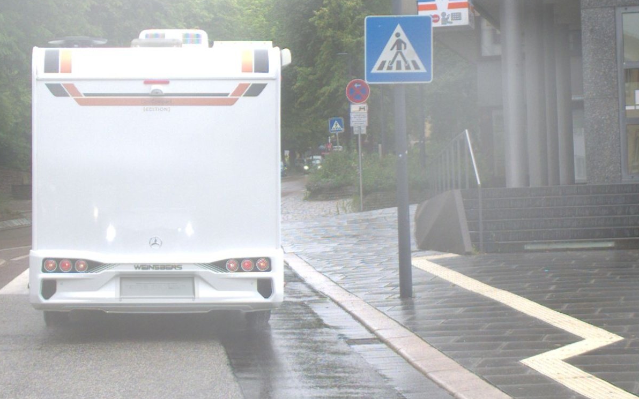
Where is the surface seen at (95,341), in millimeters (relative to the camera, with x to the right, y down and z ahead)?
(-1941, 1221, 15828)

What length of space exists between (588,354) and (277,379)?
9.72ft

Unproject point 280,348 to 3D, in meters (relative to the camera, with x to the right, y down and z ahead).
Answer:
(-0.34, 1.28, 15.87)

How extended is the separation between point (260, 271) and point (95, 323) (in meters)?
1.50

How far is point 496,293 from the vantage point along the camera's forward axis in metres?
20.3

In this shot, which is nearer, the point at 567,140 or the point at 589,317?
the point at 589,317

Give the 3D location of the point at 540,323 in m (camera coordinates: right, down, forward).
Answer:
(2.01, 1.12, 16.80)

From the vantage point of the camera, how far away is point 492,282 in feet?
71.7

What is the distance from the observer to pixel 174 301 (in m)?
15.8

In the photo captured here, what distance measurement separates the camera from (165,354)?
15.6m

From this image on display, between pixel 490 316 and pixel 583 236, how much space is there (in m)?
9.56

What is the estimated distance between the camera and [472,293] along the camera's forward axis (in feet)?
66.5

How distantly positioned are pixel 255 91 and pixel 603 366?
13.4 feet

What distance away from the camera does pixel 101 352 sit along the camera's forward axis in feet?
50.9

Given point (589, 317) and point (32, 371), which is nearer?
point (32, 371)

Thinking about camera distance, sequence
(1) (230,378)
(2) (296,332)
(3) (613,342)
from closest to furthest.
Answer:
(1) (230,378)
(3) (613,342)
(2) (296,332)

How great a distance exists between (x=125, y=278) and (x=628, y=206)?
13.3m

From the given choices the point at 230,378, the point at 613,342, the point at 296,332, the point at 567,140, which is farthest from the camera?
the point at 567,140

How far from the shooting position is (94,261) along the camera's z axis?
51.5 ft

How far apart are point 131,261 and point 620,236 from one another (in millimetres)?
12299

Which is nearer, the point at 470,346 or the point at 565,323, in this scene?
the point at 470,346

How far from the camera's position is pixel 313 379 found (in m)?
15.9

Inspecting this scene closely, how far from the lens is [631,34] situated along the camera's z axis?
109ft
